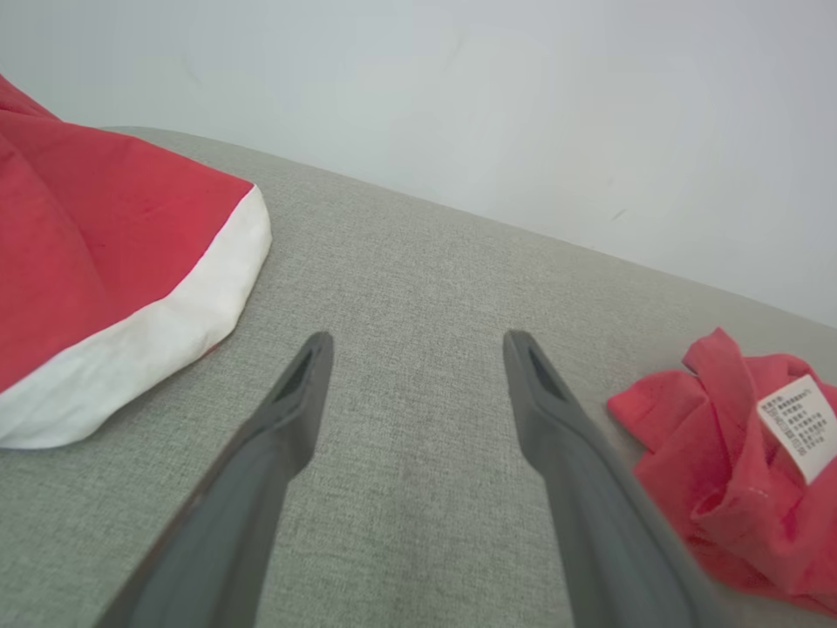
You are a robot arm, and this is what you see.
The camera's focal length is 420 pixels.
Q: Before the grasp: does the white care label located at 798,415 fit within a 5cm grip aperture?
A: Yes
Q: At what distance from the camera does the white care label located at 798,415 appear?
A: Approximately 15.9cm.
